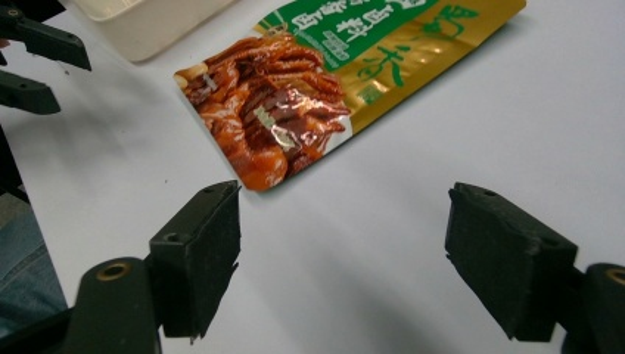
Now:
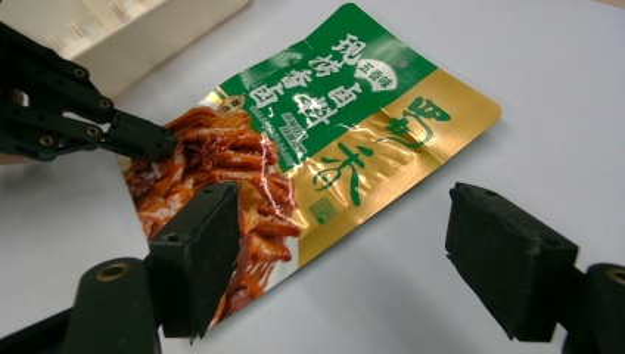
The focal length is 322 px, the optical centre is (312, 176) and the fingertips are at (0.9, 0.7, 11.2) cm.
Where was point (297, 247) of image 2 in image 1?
[349, 121]
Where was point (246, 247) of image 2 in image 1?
[302, 126]
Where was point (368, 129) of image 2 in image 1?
[403, 33]
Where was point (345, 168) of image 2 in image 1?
[386, 63]
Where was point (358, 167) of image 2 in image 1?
[398, 60]
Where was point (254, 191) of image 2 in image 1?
[305, 84]
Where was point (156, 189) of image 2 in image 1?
[214, 98]
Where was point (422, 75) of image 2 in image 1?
out of view
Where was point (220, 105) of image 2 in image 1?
[265, 32]
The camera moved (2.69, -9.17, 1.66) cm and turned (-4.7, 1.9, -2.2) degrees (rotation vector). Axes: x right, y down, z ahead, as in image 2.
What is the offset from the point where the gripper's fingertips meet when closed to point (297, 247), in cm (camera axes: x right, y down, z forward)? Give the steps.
In image 1: (349, 121)
Lens distortion: small
With the camera's turn undone = (349, 121) rotated by (4.7, -1.9, 2.2) degrees = (341, 95)
Shift in y = 95 − 247 = -152 px
Pixels from centre = 95 − 176 = -81 px
Depth = (focal length × move down − pixels from centre × move ahead) ÷ shift = (322 × (-9.17) − (-81) × 1.66) ÷ (-152) = (-2952.74 − (-134.46)) ÷ (-152) = -2818.28 ÷ (-152) = 18.5 cm
Right of the camera = (x − centre x) × depth ÷ focal length = (297 − 312) × 18.5 ÷ 322 = -0.9 cm
Down from the camera = (y − centre y) × depth ÷ focal length = (247 − 176) × 18.5 ÷ 322 = 4.1 cm
From the fingertips = (right, down, depth) − fingertips = (-0.9, 4.1, 18.5) − (0.9, 0.7, 11.2) = (-1.8, 3.4, 7.3) cm
Would the fingertips close on that exact spot? no
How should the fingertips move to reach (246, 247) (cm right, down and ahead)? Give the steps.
In image 1: (302, 126)
Lens distortion: small
With the camera's turn undone = (302, 126) rotated by (4.7, -1.9, 2.2) degrees = (294, 98)
Shift in y = 98 − 247 = -149 px
Pixels from centre = 98 − 176 = -78 px
Depth = (focal length × move down − pixels from centre × move ahead) ÷ shift = (322 × (-9.17) − (-78) × 1.66) ÷ (-149) = (-2952.74 − (-129.48)) ÷ (-149) = -2823.26 ÷ (-149) = 18.9 cm
Right of the camera = (x − centre x) × depth ÷ focal length = (246 − 312) × 18.9 ÷ 322 = -3.9 cm
Down from the camera = (y − centre y) × depth ÷ focal length = (247 − 176) × 18.9 ÷ 322 = 4.2 cm
From the fingertips = (right, down, depth) − fingertips = (-3.9, 4.2, 18.9) − (0.9, 0.7, 11.2) = (-4.8, 3.5, 7.7) cm
Would the fingertips close on that exact spot? no
